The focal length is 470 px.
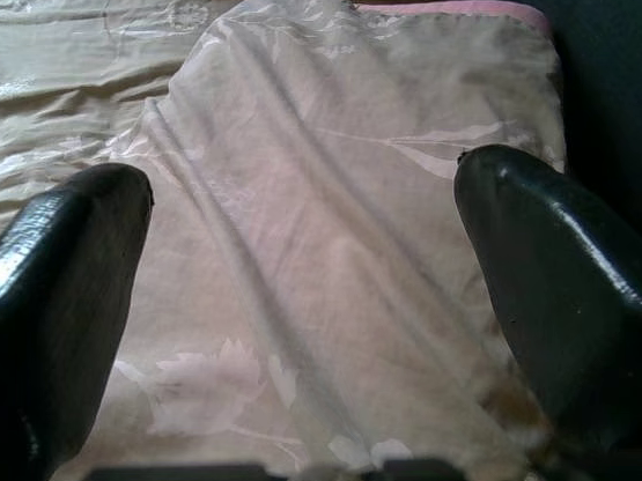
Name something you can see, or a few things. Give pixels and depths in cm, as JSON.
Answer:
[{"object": "pillow", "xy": [339, 193], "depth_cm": 31.7}]

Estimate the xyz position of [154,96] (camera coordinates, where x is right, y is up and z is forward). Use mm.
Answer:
(-211, 182, 572)

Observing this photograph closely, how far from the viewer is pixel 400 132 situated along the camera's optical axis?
13.80 inches

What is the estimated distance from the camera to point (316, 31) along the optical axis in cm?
44.1

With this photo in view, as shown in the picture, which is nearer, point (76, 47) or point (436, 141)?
point (436, 141)

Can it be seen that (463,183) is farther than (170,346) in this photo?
No

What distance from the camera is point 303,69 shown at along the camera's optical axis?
407 millimetres

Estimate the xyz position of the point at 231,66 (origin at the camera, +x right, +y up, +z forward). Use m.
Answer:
(-0.082, 0.160, 0.420)

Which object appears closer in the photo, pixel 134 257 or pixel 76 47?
pixel 134 257

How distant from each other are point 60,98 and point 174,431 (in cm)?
50.7

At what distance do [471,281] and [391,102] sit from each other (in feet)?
0.565

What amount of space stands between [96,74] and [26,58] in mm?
118

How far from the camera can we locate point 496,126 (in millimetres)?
349

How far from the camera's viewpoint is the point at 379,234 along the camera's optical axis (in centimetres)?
29.2

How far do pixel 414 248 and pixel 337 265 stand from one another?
4.9cm

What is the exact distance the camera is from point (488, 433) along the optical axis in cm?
21.9

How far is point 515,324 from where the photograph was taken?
81 millimetres

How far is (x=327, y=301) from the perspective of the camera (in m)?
0.266
